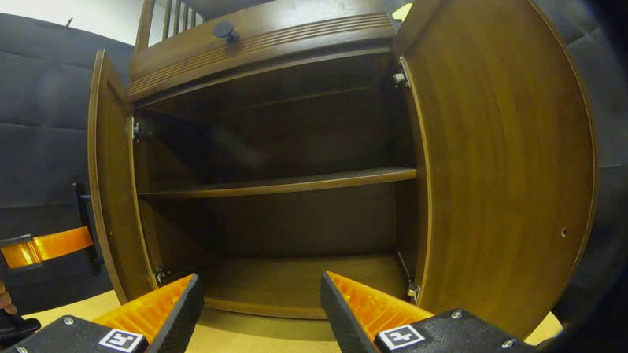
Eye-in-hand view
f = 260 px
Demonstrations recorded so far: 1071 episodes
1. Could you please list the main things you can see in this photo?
Wooden cabinet, open doors, shelf, drawer, orange-and-black gripper fingers
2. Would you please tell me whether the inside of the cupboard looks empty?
Yes, it looks empty.
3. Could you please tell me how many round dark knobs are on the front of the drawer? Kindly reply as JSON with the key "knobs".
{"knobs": 1}
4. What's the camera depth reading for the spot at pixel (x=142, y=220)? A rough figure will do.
40 centimetres
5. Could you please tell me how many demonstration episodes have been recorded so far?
So far, 1071 episodes have been recorded.
